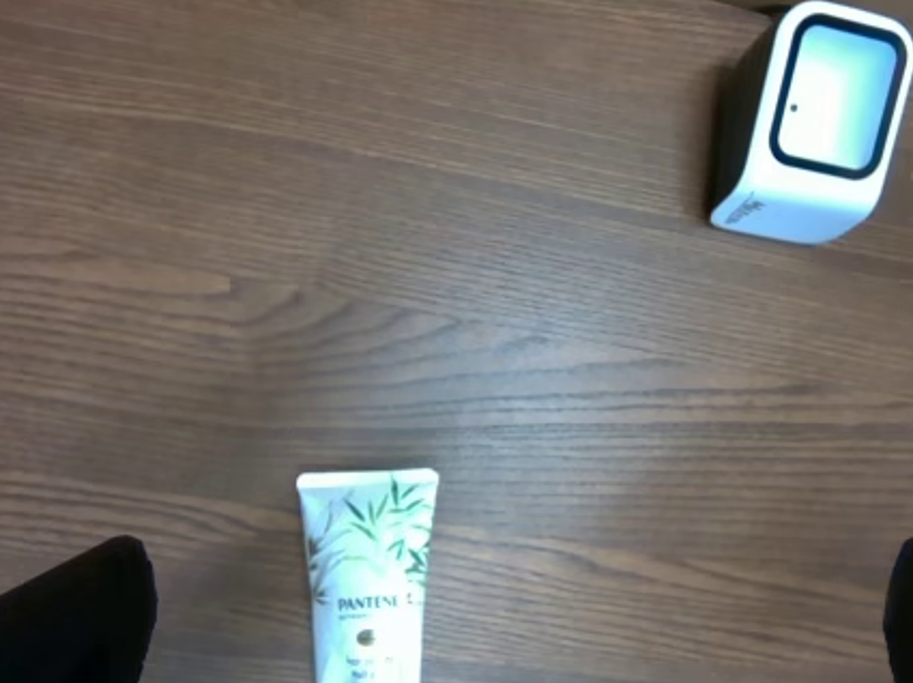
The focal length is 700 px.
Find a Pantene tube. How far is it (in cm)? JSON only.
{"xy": [364, 510], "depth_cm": 38.4}
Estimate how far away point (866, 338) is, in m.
0.47
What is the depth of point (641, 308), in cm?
44.2
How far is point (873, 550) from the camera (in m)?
0.45
